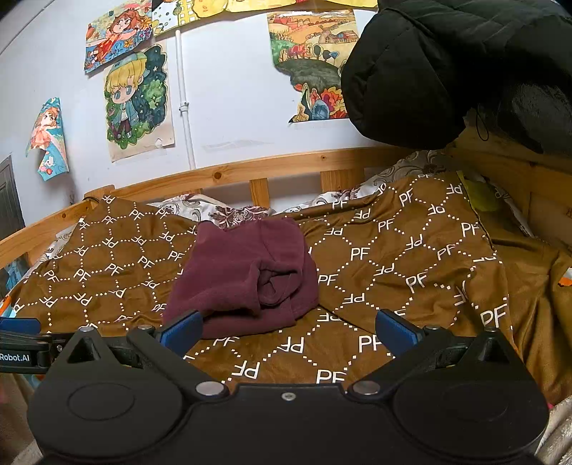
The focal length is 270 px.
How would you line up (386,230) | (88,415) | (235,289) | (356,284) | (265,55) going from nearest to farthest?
(88,415)
(235,289)
(356,284)
(386,230)
(265,55)

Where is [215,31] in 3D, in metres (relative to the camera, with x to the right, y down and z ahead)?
(-0.222, -0.644, 0.583)

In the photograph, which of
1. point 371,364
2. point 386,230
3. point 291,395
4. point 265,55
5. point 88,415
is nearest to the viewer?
point 88,415

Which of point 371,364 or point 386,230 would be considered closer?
point 371,364

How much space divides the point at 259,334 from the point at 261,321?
0.87 inches

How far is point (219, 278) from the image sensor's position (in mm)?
382

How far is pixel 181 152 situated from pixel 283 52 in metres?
0.42

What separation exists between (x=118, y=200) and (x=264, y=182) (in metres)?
0.39

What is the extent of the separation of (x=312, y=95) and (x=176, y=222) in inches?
19.87

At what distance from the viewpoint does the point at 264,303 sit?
33.9 cm

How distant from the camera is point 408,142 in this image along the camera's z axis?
1.459 ft

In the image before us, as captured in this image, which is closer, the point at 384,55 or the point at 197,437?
the point at 197,437

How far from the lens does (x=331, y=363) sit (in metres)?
0.29

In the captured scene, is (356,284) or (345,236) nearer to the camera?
(356,284)

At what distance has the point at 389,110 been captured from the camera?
39.6 centimetres

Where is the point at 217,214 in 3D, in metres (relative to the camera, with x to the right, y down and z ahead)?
(-0.187, -0.086, 0.682)

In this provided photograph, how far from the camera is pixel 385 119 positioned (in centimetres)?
41.3

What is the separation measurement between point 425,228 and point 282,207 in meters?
0.42

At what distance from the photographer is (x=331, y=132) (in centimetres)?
70.1

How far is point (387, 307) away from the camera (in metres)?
0.33

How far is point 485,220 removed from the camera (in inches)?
14.27

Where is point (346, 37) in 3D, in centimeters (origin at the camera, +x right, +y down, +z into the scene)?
(16.6, -60.8, 58.6)

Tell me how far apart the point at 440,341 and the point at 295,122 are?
0.73 m
